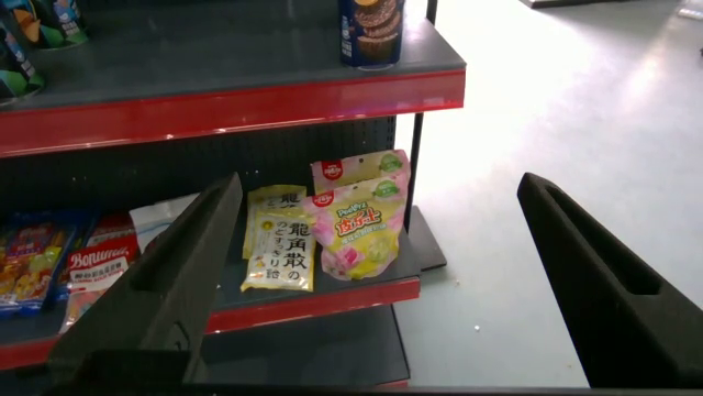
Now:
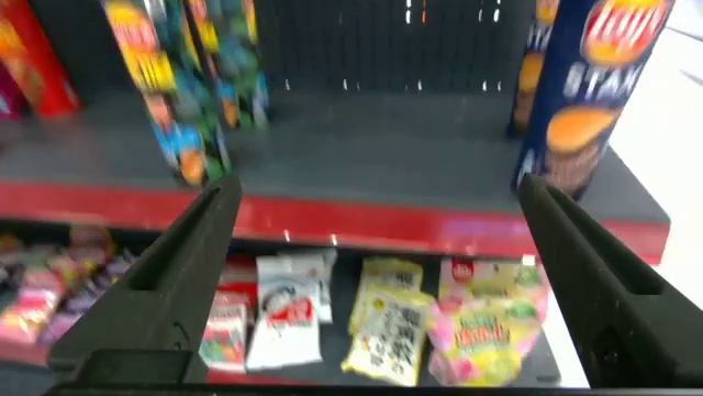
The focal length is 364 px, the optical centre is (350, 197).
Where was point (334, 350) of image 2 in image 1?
[232, 278]
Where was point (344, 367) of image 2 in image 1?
[243, 289]
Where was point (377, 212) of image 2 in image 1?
[215, 98]
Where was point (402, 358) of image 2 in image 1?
[297, 265]
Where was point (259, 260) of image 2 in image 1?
[133, 213]
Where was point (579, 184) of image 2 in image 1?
[390, 41]
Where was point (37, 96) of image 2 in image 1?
out of view
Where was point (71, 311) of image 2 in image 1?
out of view
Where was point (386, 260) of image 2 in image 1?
[270, 187]
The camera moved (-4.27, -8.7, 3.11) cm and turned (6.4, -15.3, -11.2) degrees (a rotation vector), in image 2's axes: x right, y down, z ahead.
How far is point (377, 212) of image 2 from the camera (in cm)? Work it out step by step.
Match in image 1: (215, 98)
Lens distortion: small
Corrected for the turn = (215, 98) rotated by (-6.4, 15.3, 11.2) degrees = (335, 131)
Disparity in y = 131 - 212 = -81 px
Pixels from centre = 131 - 197 = -66 px
Depth = (focal length * move down - pixels from centre * move ahead) / disparity = (364 * (-8.7) - (-66) * 3.11) / (-81) = (-3166.8 - (-205.26)) / (-81) = -2961.54 / (-81) = 36.6 cm
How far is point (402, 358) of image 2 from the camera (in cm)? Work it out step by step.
Match in image 1: (297, 265)
Lens distortion: small
Corrected for the turn = (297, 265) rotated by (-6.4, 15.3, 11.2) degrees = (378, 305)
Disparity in y = 305 - 358 = -53 px
Pixels from centre = 305 - 197 = 108 px
Depth = (focal length * move down - pixels from centre * move ahead) / disparity = (364 * (-8.7) - 108 * 3.11) / (-53) = (-3166.8 - 335.88) / (-53) = -3502.68 / (-53) = 66.1 cm
